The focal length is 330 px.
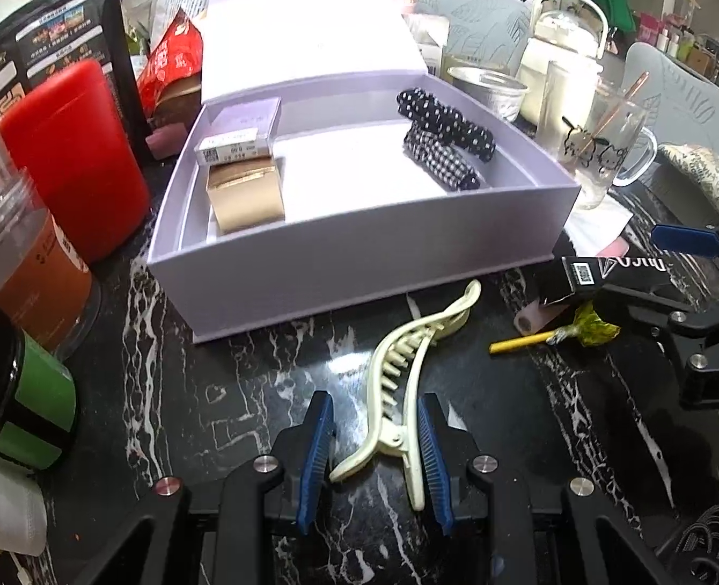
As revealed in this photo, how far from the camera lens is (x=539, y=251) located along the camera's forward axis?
0.594 ft

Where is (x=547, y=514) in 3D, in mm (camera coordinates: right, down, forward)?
(45, 53, 56)

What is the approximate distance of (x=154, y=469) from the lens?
116mm

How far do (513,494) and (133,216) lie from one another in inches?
11.37

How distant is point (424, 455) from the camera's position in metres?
0.10

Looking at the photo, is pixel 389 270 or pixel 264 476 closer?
pixel 264 476

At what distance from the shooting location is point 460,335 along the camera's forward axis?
15.7 cm

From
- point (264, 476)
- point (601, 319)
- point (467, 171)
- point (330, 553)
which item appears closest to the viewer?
point (264, 476)

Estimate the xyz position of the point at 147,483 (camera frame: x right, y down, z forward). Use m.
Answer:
(-0.100, 0.086, 0.111)

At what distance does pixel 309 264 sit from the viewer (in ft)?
0.46

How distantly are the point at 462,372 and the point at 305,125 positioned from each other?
270mm

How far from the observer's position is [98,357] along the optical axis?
0.15 metres

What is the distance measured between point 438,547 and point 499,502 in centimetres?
6.4

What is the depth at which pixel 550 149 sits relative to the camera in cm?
20.2

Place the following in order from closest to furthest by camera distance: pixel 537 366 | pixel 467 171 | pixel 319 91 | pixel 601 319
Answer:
pixel 601 319, pixel 537 366, pixel 467 171, pixel 319 91

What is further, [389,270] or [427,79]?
[427,79]

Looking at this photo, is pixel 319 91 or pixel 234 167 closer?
pixel 234 167

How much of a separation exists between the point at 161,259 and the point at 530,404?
6.81 inches

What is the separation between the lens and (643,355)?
0.14 metres

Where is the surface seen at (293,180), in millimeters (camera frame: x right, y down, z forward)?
(-51, -86, 240)

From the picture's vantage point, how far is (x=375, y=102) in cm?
29.2

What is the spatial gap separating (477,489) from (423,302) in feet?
0.37

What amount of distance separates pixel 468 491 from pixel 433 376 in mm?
79
